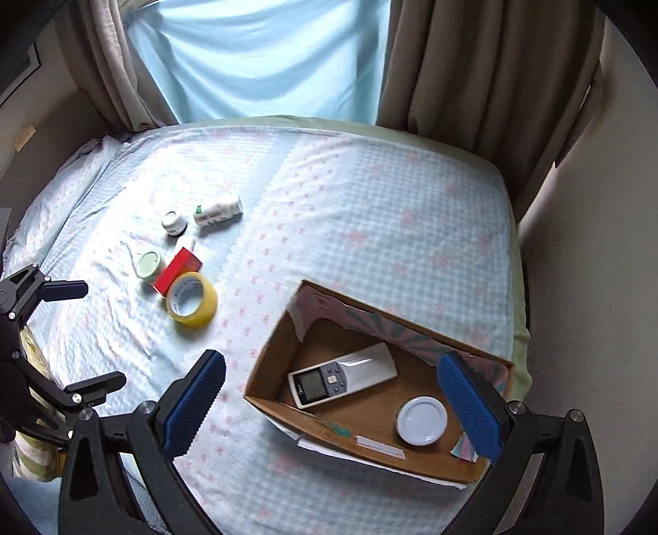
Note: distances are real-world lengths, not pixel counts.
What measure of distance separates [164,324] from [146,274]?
107 mm

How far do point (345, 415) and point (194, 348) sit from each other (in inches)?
10.57

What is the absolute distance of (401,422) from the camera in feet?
0.886

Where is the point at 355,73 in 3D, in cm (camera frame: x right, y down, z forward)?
(9.0, -69.4, 64.7)

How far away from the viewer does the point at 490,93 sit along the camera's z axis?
0.422 m

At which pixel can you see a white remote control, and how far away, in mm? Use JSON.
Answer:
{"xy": [341, 374], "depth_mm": 333}

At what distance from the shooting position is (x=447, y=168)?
0.522m

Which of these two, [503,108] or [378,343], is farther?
[503,108]

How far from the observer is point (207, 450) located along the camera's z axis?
11.89 inches

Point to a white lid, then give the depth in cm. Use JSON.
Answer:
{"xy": [420, 420], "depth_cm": 26.6}

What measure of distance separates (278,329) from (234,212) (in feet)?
0.978

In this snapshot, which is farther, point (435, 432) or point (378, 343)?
point (378, 343)

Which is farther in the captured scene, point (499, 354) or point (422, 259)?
point (422, 259)

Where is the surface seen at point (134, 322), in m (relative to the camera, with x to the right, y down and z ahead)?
(-0.397, 0.090, 0.402)

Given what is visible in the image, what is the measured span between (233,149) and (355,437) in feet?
2.300

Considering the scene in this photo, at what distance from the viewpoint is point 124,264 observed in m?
0.466

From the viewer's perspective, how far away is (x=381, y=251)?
0.432 metres

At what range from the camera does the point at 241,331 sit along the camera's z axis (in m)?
0.388

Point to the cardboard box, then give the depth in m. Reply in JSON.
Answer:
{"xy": [272, 350], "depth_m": 0.290}

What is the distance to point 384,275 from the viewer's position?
0.414m
